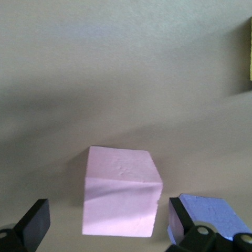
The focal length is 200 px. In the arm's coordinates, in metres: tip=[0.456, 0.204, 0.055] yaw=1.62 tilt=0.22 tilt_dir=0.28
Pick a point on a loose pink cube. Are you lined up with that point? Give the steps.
Loose pink cube: pixel (120, 199)
Going straight down, the gripper lands at: (109, 199)
Offset right in the picture ~ 0.008 m
Offset up in the picture ~ 0.000 m
Picture right, in the arm's axes = (cos(yaw), sin(yaw)) = (cos(1.62), sin(1.62)) = (-0.049, 0.999)
Picture up, in the arm's axes = (-sin(yaw), cos(yaw)) = (-0.999, -0.049)
Move = offset right * picture right + offset up * picture up = 0.008 * (-0.049, 0.999) + 0.000 * (-0.999, -0.049) = (0.000, 0.008) m
Goal = tip + move = (0.456, 0.204) + (0.000, 0.008) = (0.456, 0.212) m
Distance to move = sqrt(0.000**2 + 0.008**2) = 0.008 m
Lined up (within 0.02 m)? 0.008 < 0.02, so yes
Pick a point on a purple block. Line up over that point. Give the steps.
Purple block: pixel (211, 209)
Going straight down, the gripper lands at: (109, 199)
Offset right in the picture ~ 0.112 m
Offset up in the picture ~ -0.054 m
Picture right, in the arm's axes = (cos(yaw), sin(yaw)) = (cos(1.62), sin(1.62)) = (-0.049, 0.999)
Picture up, in the arm's axes = (-sin(yaw), cos(yaw)) = (-0.999, -0.049)
Move = offset right * picture right + offset up * picture up = 0.112 * (-0.049, 0.999) + (-0.054) * (-0.999, -0.049) = (0.048, 0.115) m
Goal = tip + move = (0.456, 0.204) + (0.048, 0.115) = (0.504, 0.319) m
Distance to move = sqrt(0.048**2 + 0.115**2) = 0.125 m
Lined up already (within 0.02 m)? 0.125 >= 0.02, so no
